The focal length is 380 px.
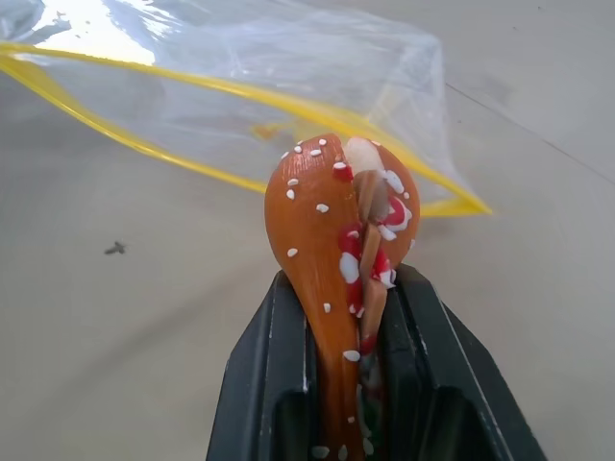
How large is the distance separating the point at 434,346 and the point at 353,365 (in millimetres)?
14

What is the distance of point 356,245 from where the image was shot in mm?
68

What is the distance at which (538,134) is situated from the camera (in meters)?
0.22

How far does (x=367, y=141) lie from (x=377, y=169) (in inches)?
0.42

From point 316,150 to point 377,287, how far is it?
0.03 metres

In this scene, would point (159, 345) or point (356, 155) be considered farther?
point (159, 345)

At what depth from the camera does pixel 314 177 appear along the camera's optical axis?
0.07m

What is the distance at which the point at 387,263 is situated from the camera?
0.07 m

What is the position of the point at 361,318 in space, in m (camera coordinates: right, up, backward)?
(0.010, -0.015, -0.066)

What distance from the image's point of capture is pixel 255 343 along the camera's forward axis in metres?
0.07

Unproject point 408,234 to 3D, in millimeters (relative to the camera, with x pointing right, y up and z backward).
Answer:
(22, -1, -79)

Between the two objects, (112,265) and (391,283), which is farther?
(112,265)

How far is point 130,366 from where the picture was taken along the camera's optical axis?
0.14 metres

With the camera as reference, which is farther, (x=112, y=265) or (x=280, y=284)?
(x=112, y=265)

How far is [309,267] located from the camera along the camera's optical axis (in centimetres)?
6.8

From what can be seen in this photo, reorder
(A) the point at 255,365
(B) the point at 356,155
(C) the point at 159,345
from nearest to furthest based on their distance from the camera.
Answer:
(A) the point at 255,365, (B) the point at 356,155, (C) the point at 159,345

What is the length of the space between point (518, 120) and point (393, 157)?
7.24 inches

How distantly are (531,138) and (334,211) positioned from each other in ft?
0.65

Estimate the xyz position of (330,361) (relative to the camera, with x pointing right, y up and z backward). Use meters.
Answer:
(0.005, -0.022, -0.063)

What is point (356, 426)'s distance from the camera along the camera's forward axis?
0.201 feet

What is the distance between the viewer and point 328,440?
0.06 meters

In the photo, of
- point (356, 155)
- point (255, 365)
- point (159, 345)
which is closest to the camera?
point (255, 365)
